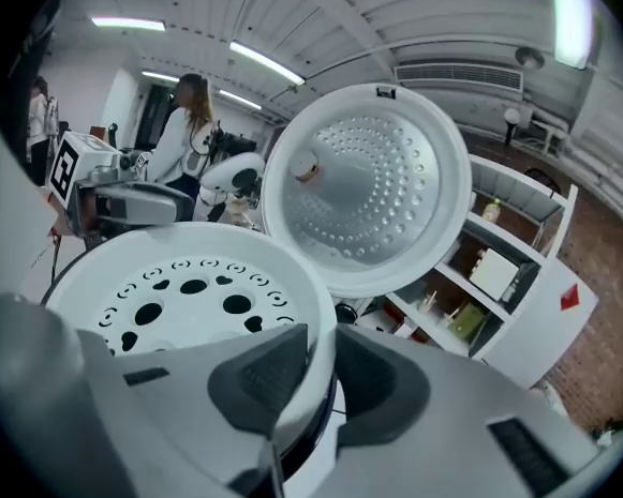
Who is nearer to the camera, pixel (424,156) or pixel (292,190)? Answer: pixel (424,156)
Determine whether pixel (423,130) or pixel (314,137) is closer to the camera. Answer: pixel (423,130)
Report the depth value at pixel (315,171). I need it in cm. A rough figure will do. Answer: 20
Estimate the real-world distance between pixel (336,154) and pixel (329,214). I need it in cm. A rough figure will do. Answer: 8
